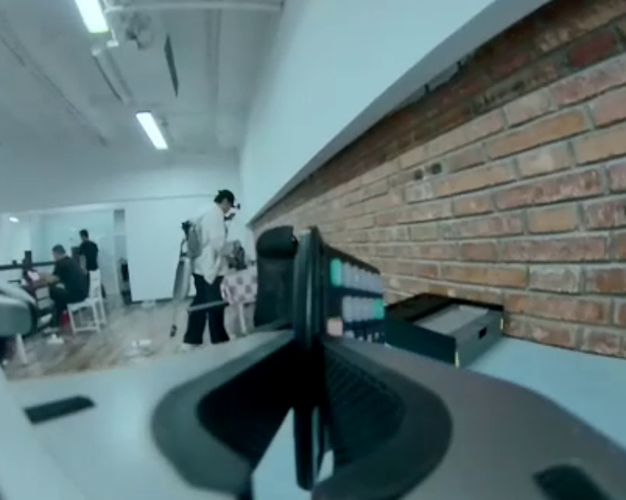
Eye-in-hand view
- more distant: the spot at pixel column 101, row 242 or the low black box near column 446, row 327: the spot at pixel column 101, row 242
- relative depth the spot at pixel column 182, row 49 wrt the spot at pixel column 393, row 116: 1.10 meters
- more distant: the spot at pixel column 265, row 151 or the spot at pixel column 231, row 179: the spot at pixel column 231, row 179
- range to the spot at pixel column 326, row 72: 0.79 meters
- the spot at pixel column 421, row 298 camera distance: 0.63 meters
- the spot at pixel column 393, row 116 distance from the low black box near column 446, row 327: 0.66 meters
- d(the spot at pixel column 326, row 72, the spot at pixel column 182, row 49): 2.30 meters
